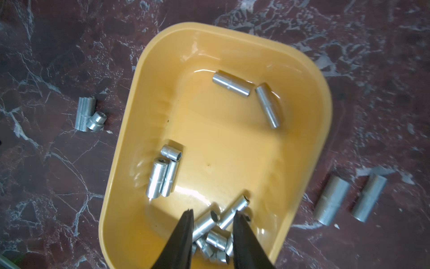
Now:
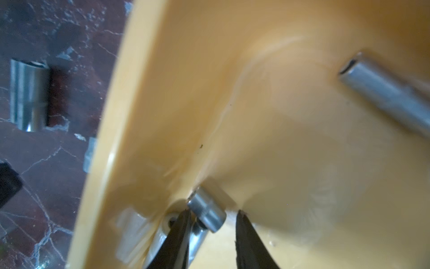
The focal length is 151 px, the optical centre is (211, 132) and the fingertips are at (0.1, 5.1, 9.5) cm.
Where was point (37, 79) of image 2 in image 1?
[90, 105]
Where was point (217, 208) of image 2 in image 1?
[174, 149]
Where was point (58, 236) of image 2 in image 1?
[93, 202]
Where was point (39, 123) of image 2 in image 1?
[88, 127]
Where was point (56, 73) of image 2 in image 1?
[99, 101]
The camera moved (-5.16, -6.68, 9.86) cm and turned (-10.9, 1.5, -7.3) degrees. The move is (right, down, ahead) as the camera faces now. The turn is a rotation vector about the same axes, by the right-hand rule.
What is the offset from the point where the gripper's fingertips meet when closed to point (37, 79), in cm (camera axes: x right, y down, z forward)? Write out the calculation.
In image 1: (90, 105)
Lens distortion: small
Without the rotation = (90, 105) rotated by (10.9, -1.5, 7.3) degrees = (82, 56)
Shift in x = 82 - 37 = 45 px
Pixels from centre = 82 - 211 = -129 px
Depth = (focal length * move right - pixels from centre * move ahead) / shift = (151 * (-5.16) - (-129) * 9.86) / 45 = (-779.16 - (-1271.94)) / 45 = 492.78 / 45 = 11.0 cm
Right of the camera ~ -12.7 cm
Down from the camera ~ -3.6 cm
From the fingertips = (right, down, depth) - fingertips = (-12.7, -3.6, 11.0) - (0.1, 5.1, 9.5) = (-12.8, -8.7, 1.5) cm
Between the fingers? no
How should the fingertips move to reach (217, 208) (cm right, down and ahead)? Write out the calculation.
In image 1: (174, 149)
Lens distortion: small
Without the rotation = (174, 149) rotated by (10.9, -1.5, 7.3) degrees = (170, 115)
Shift in y = 115 - 208 = -93 px
Pixels from centre = 115 - 132 = -17 px
Depth = (focal length * move down - pixels from centre * move ahead) / shift = (151 * (-6.68) - (-17) * 9.86) / (-93) = (-1008.68 - (-167.62)) / (-93) = -841.06 / (-93) = 9.0 cm
Right of the camera ~ 0.3 cm
Down from the camera ~ 4.2 cm
From the fingertips = (right, down, depth) - fingertips = (0.3, 4.2, 9.0) - (0.1, 5.1, 9.5) = (0.2, -0.9, -0.5) cm
Between the fingers? yes
